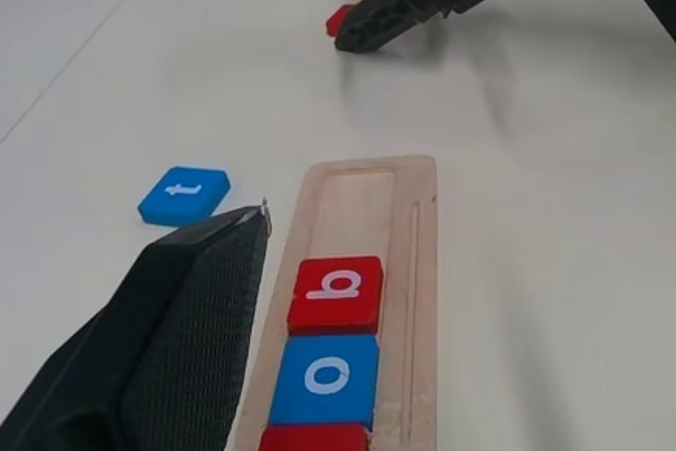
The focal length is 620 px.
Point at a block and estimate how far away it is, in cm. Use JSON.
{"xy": [327, 377], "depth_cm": 20.6}
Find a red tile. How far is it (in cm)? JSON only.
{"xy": [338, 291], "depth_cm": 23.6}
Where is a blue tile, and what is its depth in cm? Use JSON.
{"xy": [185, 198], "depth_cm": 29.6}
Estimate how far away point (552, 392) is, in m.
0.205
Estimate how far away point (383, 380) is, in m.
0.210
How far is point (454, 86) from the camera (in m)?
0.364
